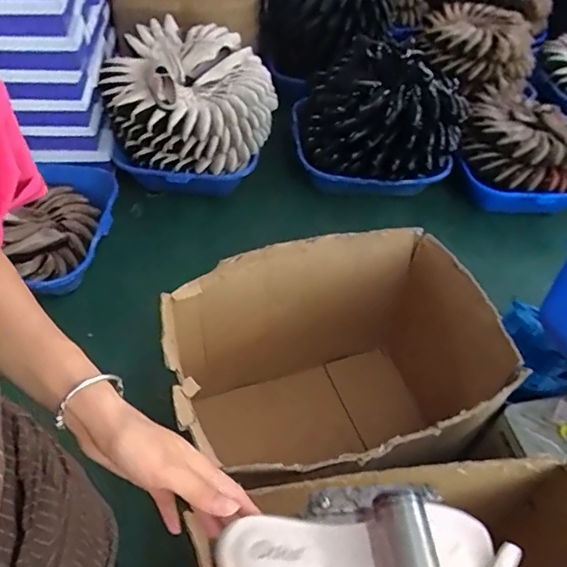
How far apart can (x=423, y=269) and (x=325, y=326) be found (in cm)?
34.6

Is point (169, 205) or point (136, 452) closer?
point (136, 452)

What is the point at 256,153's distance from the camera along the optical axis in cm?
201.8

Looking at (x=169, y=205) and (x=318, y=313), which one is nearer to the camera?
(x=318, y=313)

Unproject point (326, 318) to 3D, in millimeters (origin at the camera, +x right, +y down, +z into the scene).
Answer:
(120, 97, 1493)

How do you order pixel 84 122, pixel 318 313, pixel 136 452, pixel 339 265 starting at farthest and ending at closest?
pixel 84 122 > pixel 318 313 > pixel 339 265 > pixel 136 452

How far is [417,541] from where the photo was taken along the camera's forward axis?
0.375m

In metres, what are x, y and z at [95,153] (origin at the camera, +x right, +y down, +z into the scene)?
(-0.656, -0.453, 1.845)

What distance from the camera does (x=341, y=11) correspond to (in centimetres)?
236.4

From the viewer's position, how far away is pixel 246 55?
6.688 ft

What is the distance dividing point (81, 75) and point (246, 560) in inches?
66.22

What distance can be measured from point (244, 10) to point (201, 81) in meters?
0.626

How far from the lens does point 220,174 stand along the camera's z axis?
6.436ft

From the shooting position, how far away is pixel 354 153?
78.99 inches

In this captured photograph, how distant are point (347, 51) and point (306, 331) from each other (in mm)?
1174

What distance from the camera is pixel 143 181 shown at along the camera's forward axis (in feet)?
6.416

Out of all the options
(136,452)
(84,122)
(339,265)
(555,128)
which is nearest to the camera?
(136,452)

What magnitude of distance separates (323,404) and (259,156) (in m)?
1.035

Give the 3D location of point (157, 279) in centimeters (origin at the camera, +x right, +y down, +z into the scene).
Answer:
(-46.6, -1.5, 196.6)

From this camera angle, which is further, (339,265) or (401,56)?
(401,56)

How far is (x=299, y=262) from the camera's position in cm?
127.1

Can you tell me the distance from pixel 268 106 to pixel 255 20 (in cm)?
69.5

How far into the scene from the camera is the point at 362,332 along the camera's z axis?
5.221ft
